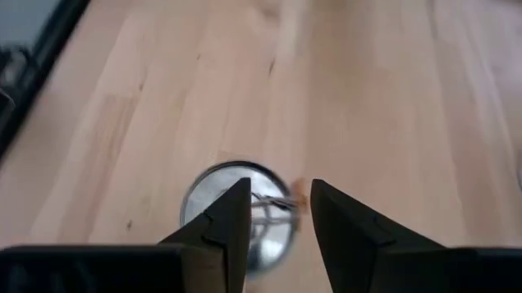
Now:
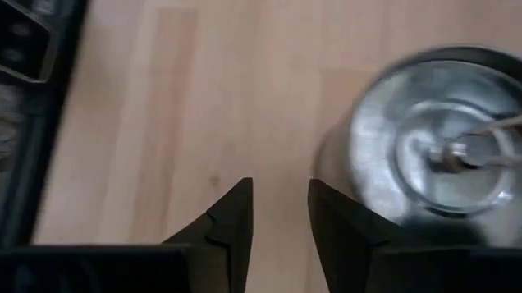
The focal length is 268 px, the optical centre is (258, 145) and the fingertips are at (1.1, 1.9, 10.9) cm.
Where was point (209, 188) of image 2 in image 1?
[124, 231]
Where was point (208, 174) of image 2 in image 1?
[125, 220]
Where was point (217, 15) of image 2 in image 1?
[151, 105]
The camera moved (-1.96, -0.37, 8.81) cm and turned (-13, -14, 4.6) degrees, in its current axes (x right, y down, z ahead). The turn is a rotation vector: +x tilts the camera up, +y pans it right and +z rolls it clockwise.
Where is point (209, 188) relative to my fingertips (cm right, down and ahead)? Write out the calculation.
Match in image 1: (124, 231)
Lens distortion: small, but the parallax is too slight for a reliable depth
Depth by eye ≈ 18.2 cm
Right of the camera = (x − centre x) × depth ÷ focal length = (209 − 258) × 18.2 ÷ 268 = -3.3 cm
Down from the camera = (y − centre y) × depth ÷ focal length = (188 − 145) × 18.2 ÷ 268 = 2.9 cm
From the fingertips = (right, down, depth) − fingertips = (-3.3, 2.9, 18.2) − (1.1, 1.9, 10.9) = (-4.4, 1.0, 7.3) cm
If I closed now, would that point be between the fingertips? no
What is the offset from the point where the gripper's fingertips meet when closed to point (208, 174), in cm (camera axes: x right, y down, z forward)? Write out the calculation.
Match in image 1: (125, 220)
Lens distortion: small, but the parallax is too slight for a reliable depth
Depth by eye ≈ 18.4 cm
Right of the camera = (x − centre x) × depth ÷ focal length = (208 − 258) × 18.4 ÷ 268 = -3.4 cm
Down from the camera = (y − centre y) × depth ÷ focal length = (174 − 145) × 18.4 ÷ 268 = 2.0 cm
From the fingertips = (right, down, depth) − fingertips = (-3.4, 2.0, 18.4) − (1.1, 1.9, 10.9) = (-4.5, 0.1, 7.5) cm
If I closed now, would that point be between the fingertips? no
